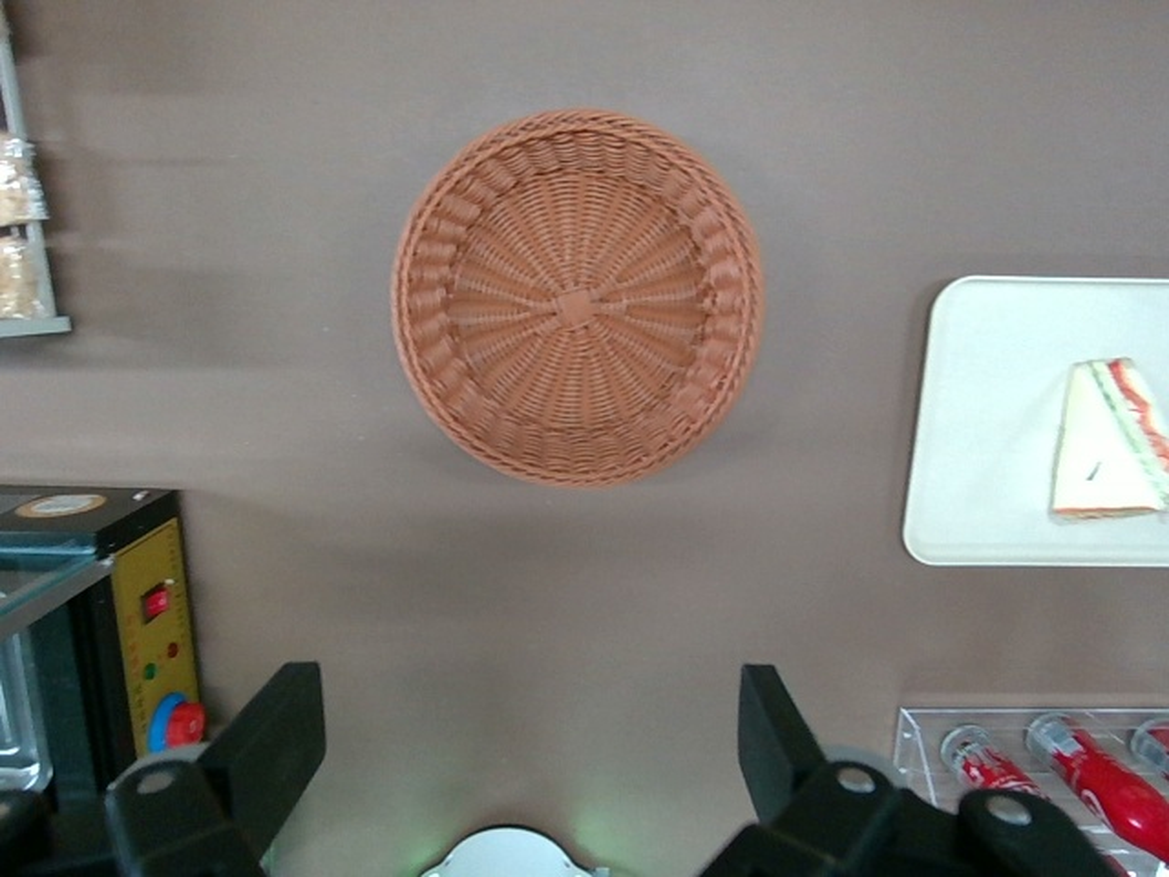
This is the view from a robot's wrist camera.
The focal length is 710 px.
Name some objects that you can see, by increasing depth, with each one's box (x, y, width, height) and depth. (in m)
black and yellow machine: [0, 486, 205, 323]; 0.546 m
round wicker basket: [393, 110, 371, 376]; 0.601 m
sandwich: [1052, 358, 117, 161]; 0.604 m
red soda bottle: [1027, 713, 142, 148]; 0.615 m
white rectangular tray: [902, 276, 267, 290]; 0.628 m
red soda bottle: [941, 724, 106, 74]; 0.688 m

